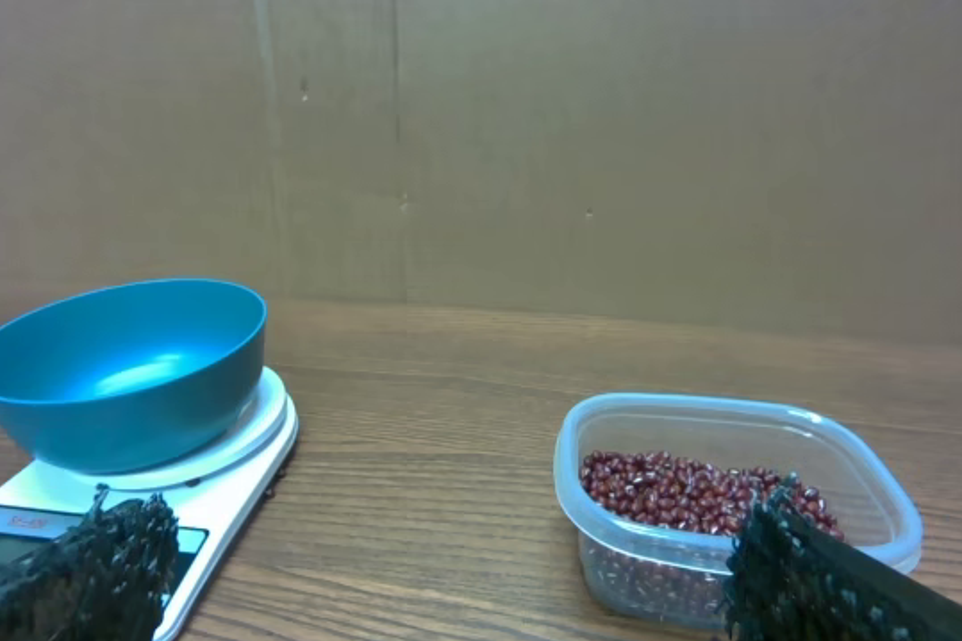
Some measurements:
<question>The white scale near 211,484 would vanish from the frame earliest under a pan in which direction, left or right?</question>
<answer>right</answer>
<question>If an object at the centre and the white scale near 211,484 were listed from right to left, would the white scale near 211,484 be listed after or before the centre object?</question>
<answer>after</answer>
